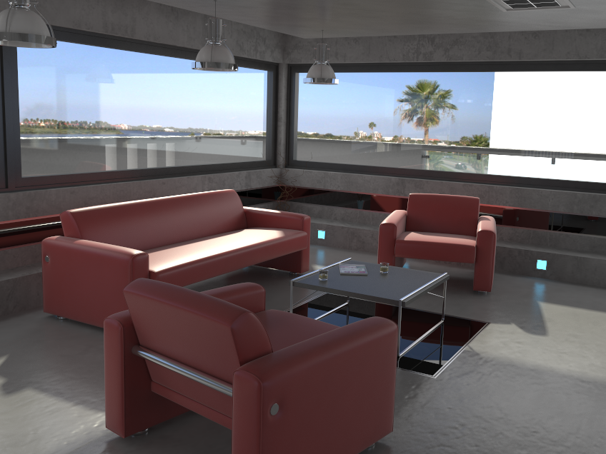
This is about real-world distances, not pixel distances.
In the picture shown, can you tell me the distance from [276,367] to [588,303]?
451cm

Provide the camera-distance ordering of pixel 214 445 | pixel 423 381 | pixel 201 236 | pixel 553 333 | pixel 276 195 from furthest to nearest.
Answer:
pixel 276 195 → pixel 201 236 → pixel 553 333 → pixel 423 381 → pixel 214 445

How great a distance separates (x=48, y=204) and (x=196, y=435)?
3354 millimetres

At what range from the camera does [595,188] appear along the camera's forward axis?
7.17 m

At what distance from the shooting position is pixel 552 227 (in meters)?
7.35

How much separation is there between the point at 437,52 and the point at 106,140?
409 cm

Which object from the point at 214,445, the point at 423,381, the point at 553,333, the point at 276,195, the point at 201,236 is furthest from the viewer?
the point at 276,195

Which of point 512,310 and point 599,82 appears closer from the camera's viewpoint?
point 512,310

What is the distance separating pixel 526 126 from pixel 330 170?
273cm

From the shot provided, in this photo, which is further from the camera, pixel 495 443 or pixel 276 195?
pixel 276 195

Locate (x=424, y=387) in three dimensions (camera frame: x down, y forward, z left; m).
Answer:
(1.04, 4.10, -0.79)

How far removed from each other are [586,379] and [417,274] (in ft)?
5.17

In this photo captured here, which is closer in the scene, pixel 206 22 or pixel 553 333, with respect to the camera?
pixel 553 333

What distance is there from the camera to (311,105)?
9027 mm

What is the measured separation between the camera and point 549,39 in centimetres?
709

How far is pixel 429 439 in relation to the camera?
11.3 feet

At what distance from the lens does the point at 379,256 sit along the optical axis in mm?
6582

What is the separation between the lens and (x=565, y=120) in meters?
7.29

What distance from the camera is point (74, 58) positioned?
6.18m

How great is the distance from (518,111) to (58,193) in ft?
17.2

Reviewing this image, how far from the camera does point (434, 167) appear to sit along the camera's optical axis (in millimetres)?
8199

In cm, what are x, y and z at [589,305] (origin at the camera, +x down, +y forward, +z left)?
(76, 607, -279)

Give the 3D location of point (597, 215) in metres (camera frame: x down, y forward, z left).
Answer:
(-0.13, 7.09, -3.34)
